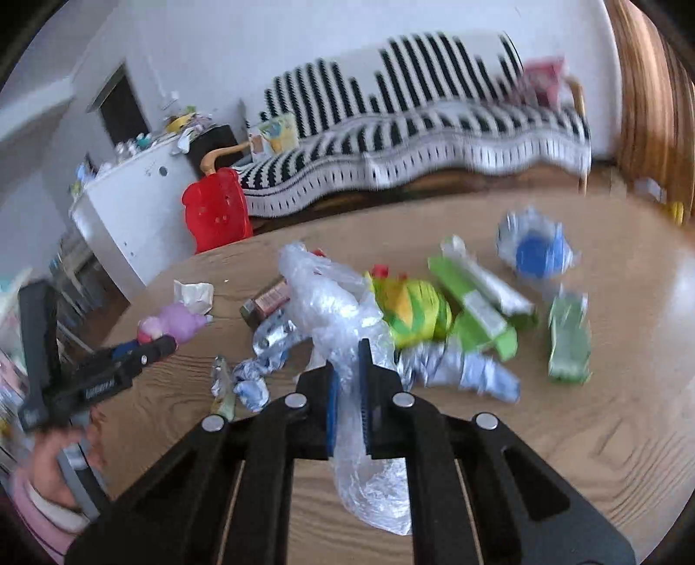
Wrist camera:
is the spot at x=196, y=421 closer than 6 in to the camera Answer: no
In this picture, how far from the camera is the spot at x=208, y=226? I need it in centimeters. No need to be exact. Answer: I'd say 102 cm.
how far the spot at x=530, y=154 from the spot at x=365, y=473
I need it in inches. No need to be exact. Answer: 39 in or so.
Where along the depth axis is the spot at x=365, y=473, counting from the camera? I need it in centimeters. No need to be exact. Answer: I'd estimate 10 cm.
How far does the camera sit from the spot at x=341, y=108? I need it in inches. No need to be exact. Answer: Around 45 in.
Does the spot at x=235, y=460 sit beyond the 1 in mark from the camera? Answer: yes
